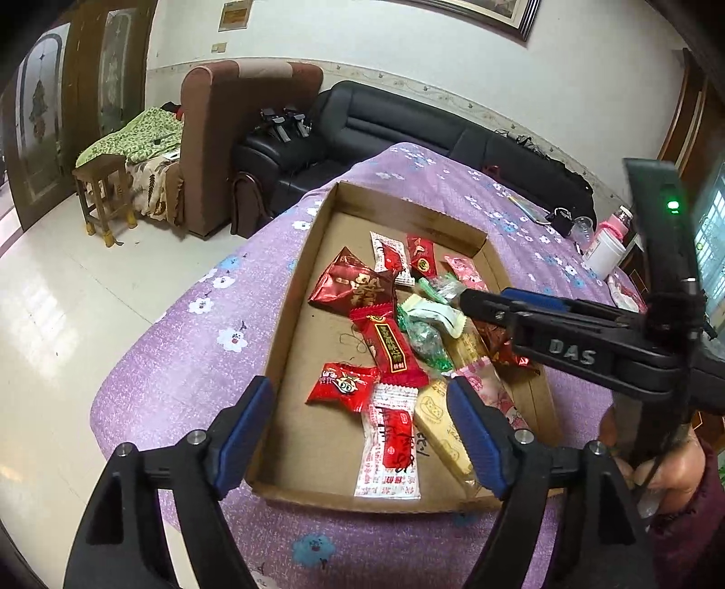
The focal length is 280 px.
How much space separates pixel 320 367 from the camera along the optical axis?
178 mm

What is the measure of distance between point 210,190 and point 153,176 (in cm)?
38.9

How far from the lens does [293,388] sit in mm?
163

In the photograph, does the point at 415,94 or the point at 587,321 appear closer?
the point at 587,321

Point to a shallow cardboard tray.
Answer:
(290, 317)

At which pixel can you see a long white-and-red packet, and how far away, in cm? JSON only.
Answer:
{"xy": [389, 448], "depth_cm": 13.4}

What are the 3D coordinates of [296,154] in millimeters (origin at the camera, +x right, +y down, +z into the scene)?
(-299, -695, 1137)

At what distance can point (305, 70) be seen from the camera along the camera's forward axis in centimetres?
117.3

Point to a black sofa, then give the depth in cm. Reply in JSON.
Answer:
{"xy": [398, 118], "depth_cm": 129.6}

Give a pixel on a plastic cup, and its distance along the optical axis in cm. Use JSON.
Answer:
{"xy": [582, 226], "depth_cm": 57.1}

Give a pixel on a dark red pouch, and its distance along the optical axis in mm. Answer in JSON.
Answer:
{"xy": [349, 283], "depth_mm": 206}

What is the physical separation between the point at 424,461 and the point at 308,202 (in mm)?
302

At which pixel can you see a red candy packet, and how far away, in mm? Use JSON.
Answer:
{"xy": [346, 385], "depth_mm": 152}

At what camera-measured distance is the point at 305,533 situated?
107 mm

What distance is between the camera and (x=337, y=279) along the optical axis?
0.210 meters

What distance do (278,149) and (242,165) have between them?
8.19 inches

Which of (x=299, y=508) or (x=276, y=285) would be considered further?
(x=276, y=285)

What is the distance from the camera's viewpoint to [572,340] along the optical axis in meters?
0.088

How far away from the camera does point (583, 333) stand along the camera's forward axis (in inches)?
3.28

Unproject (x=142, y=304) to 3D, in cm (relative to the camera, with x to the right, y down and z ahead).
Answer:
(-98.3, 0.1, 97.5)

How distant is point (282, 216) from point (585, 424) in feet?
1.363

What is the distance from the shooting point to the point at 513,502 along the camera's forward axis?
4.8cm

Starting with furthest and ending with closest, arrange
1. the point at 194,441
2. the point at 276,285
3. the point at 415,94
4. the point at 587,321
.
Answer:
1. the point at 415,94
2. the point at 276,285
3. the point at 587,321
4. the point at 194,441
